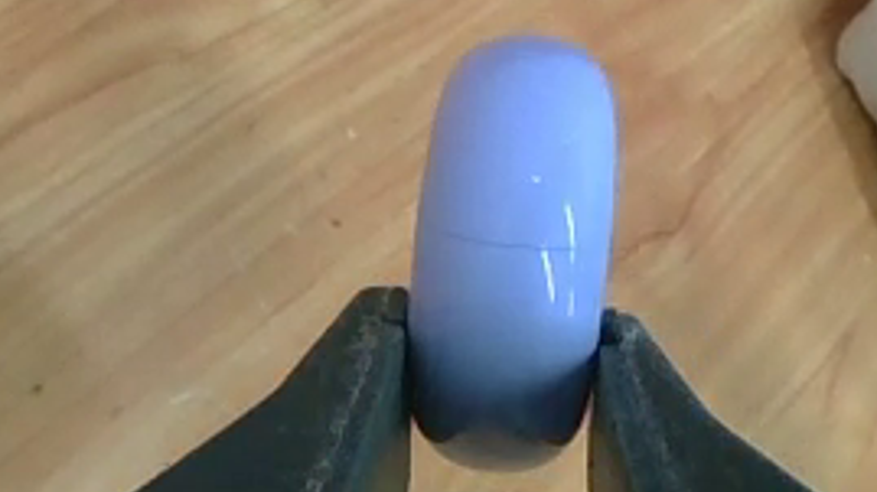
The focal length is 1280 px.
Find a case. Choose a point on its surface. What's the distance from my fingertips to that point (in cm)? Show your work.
Where the fingertips would meet: pixel (496, 330), depth ≈ 14.9 cm
Case: pixel (516, 232), depth ≈ 12.3 cm
Ahead = object depth - fingertip depth = 12.3 - 14.9 = -2.6 cm
Right of the fingertips ≈ 0.2 cm
Down from the fingertips ≈ -1.3 cm
Distance = √(ahead² + right² + down²) = √((-2.6)² + 0.2² + (-1.3)²) = 2.9 cm
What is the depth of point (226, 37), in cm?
26.4
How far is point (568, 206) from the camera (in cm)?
12.5
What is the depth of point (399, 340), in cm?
12.9
